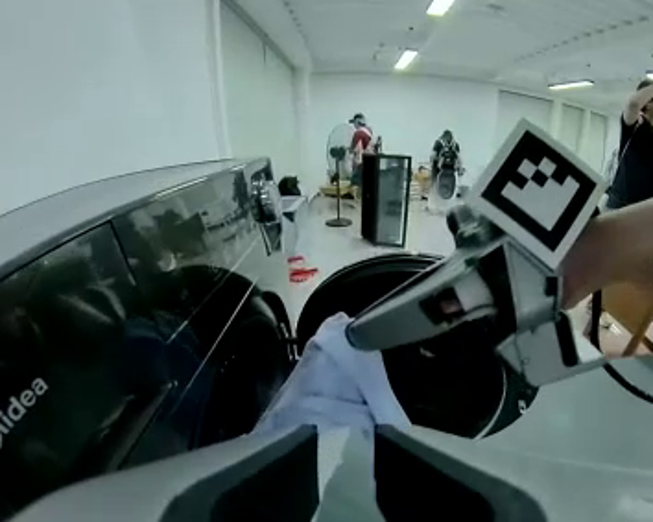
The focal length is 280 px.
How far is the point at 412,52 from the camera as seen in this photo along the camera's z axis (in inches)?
135.86

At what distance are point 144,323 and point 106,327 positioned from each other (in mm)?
31

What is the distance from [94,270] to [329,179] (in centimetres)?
509.7

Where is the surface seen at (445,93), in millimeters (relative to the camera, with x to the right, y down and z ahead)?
(2148, -3169, 4570)

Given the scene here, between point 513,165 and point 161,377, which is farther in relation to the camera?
point 161,377

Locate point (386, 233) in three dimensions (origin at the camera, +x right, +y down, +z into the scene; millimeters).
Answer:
(670, -317, 3081)

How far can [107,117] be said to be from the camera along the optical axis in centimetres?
86.2

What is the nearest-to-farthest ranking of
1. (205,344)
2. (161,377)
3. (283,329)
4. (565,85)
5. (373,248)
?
(161,377) → (205,344) → (283,329) → (373,248) → (565,85)

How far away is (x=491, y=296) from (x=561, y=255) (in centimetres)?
4.9

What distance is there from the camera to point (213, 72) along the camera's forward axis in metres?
1.613

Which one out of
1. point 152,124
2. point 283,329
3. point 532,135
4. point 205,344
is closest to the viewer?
point 532,135

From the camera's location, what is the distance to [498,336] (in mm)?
168

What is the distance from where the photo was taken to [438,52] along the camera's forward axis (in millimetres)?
3831

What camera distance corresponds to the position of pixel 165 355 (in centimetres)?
17.7

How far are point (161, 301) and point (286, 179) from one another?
161.68 inches

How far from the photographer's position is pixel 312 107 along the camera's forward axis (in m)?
4.815

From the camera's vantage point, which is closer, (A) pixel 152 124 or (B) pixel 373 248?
(A) pixel 152 124

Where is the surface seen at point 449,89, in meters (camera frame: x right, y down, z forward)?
(2.217, -3.246, 4.544)

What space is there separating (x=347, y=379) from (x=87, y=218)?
0.657 ft

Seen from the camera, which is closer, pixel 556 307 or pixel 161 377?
pixel 556 307

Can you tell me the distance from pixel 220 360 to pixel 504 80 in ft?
21.394

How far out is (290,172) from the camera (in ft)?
14.531

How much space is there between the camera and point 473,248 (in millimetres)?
168
